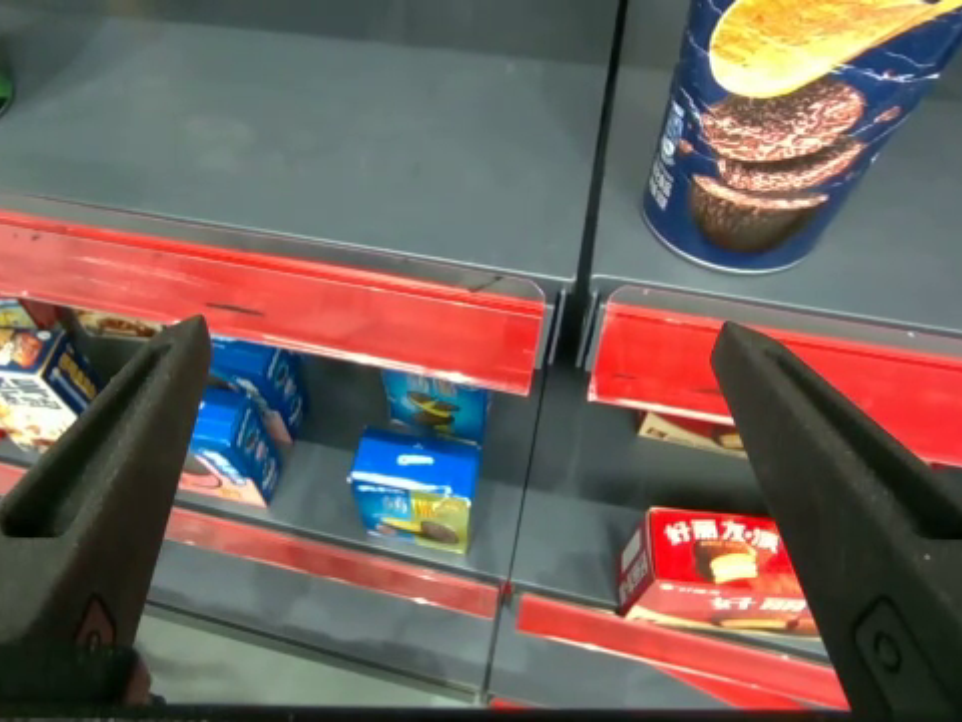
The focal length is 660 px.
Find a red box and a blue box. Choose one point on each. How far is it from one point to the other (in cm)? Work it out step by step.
Red box: at (724, 566), depth: about 48.1 cm
Blue box: at (413, 482), depth: about 50.8 cm
Offset across the image: about 23.4 cm
Depth offset = 50.8 - 48.1 = 2.7 cm
Distance = sqrt(offset across the image^2 + depth offset^2) = sqrt(23.4^2 + 2.7^2) = 23.6 cm
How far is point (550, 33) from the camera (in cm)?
34.7
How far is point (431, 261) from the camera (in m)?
0.264
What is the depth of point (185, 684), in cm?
122.4
